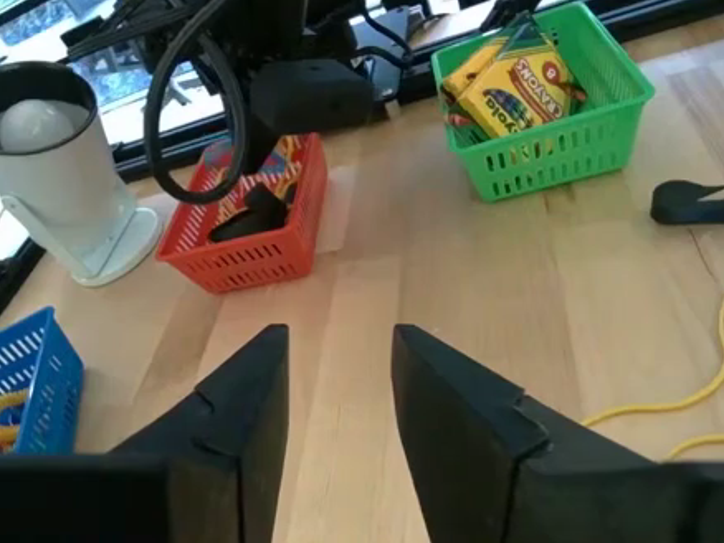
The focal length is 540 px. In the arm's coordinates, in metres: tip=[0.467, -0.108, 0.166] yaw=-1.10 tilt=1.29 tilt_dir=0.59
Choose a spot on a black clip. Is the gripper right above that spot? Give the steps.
Black clip: at (711, 202)
Going straight down, the gripper lands: below the picture
Gap right in the picture ~ 0.171 m
Gap up in the picture ~ 0.161 m
Picture right, in the arm's axes = (cos(yaw), sin(yaw)) = (cos(-1.10), sin(-1.10)) = (0.454, -0.891)
Picture up, in the arm's axes = (-sin(yaw), cos(yaw)) = (0.891, 0.454)
Move = gap right * picture right + gap up * picture up = 0.171 * (0.454, -0.891) + 0.161 * (0.891, 0.454) = (0.221, -0.079) m
Target = tip + move = (0.467, -0.108) + (0.221, -0.079) = (0.688, -0.187) m
Length of the move = sqrt(0.221**2 + (-0.079)**2) = 0.235 m
Lined up (within 0.02 m)? 0.235 >= 0.02, so no
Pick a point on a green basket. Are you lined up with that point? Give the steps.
Green basket: at (584, 142)
Going straight down, the gripper lands: below the picture
Gap right in the picture ~ 0.134 m
Gap up in the picture ~ 0.221 m
Picture right, in the arm's axes = (cos(yaw), sin(yaw)) = (cos(-1.10), sin(-1.10)) = (0.454, -0.891)
Picture up, in the arm's axes = (-sin(yaw), cos(yaw)) = (0.891, 0.454)
Move = gap right * picture right + gap up * picture up = 0.134 * (0.454, -0.891) + 0.221 * (0.891, 0.454) = (0.258, -0.019) m
Target = tip + move = (0.467, -0.108) + (0.258, -0.019) = (0.725, -0.127) m
Length of the move = sqrt(0.258**2 + (-0.019)**2) = 0.259 m
Lined up (within 0.02 m)? 0.259 >= 0.02, so no
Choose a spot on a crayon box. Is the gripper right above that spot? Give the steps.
Crayon box: at (516, 88)
Going straight down, the gripper lands: below the picture
Gap right in the picture ~ 0.118 m
Gap up in the picture ~ 0.287 m
Picture right, in the arm's axes = (cos(yaw), sin(yaw)) = (cos(-1.10), sin(-1.10)) = (0.454, -0.891)
Picture up, in the arm's axes = (-sin(yaw), cos(yaw)) = (0.891, 0.454)
Move = gap right * picture right + gap up * picture up = 0.118 * (0.454, -0.891) + 0.287 * (0.891, 0.454) = (0.309, 0.025) m
Target = tip + move = (0.467, -0.108) + (0.309, 0.025) = (0.776, -0.083) m
Length of the move = sqrt(0.309**2 + 0.025**2) = 0.310 m
Lined up (within 0.02 m)? 0.310 >= 0.02, so no
